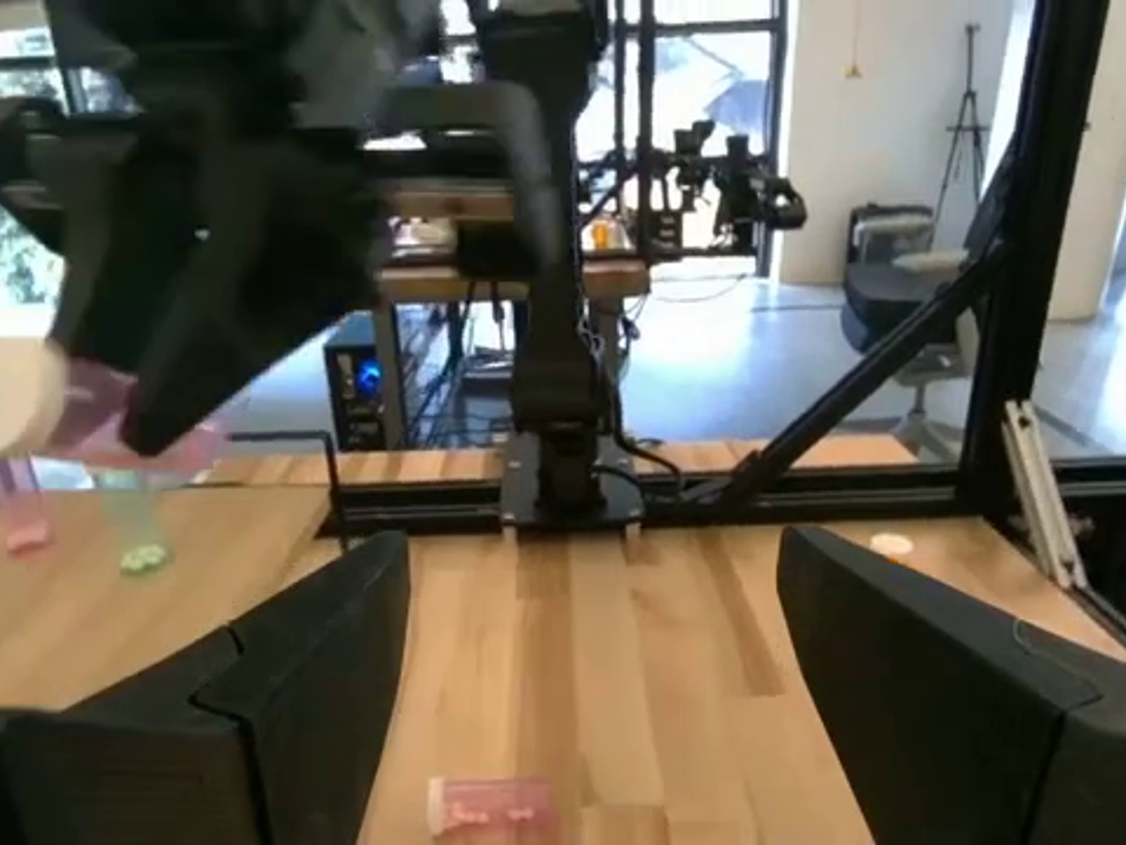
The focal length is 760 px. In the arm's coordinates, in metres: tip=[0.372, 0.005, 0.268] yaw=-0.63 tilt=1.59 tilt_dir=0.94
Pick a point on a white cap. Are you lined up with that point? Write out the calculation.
White cap: at (10, 379)
Going straight down, the gripper lands: below the picture
Gap right in the picture ~ -0.123 m
Gap up in the picture ~ 0.064 m
Picture right, in the arm's axes = (cos(yaw), sin(yaw)) = (cos(-0.63), sin(-0.63)) = (0.808, -0.589)
Picture up, in the arm's axes = (-sin(yaw), cos(yaw)) = (0.589, 0.808)
Move = gap right * picture right + gap up * picture up = -0.123 * (0.808, -0.589) + 0.064 * (0.589, 0.808) = (-0.062, 0.124) m
Goal = tip + move = (0.372, 0.005) + (-0.062, 0.124) = (0.310, 0.129) m
Length of the move = sqrt((-0.062)**2 + 0.124**2) = 0.139 m
Lined up (within 0.02 m)? 0.139 >= 0.02, so no
